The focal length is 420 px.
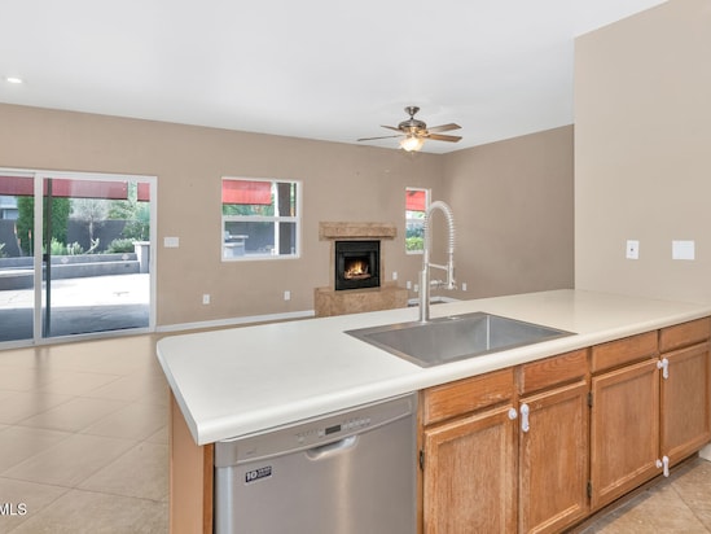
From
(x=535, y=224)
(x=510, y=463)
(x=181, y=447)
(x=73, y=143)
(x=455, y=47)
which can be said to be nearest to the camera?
(x=181, y=447)

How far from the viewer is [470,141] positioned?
21.7 ft

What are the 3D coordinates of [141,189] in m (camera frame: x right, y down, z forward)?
(-2.64, -0.95, 5.19)

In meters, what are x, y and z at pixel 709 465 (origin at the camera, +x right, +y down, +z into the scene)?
(1.92, 1.08, 2.33)

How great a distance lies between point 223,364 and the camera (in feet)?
4.27

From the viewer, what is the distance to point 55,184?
4722 mm

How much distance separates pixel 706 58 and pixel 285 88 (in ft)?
10.5

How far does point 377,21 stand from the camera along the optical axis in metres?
2.81

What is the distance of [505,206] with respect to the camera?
651 centimetres

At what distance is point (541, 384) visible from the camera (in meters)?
1.55

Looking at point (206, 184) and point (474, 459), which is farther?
point (206, 184)

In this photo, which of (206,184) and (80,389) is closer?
(80,389)

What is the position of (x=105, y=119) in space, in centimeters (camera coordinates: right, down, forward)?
(-290, -170, 488)

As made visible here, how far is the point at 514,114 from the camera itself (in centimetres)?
507

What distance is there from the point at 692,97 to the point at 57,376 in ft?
16.6

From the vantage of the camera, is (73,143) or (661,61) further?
(73,143)

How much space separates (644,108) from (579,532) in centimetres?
236

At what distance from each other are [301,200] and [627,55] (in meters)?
4.34

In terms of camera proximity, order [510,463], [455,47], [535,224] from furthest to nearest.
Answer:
[535,224] → [455,47] → [510,463]

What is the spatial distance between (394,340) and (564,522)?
93cm

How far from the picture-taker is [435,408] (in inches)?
50.3

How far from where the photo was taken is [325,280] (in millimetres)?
6424

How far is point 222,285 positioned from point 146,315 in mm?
987
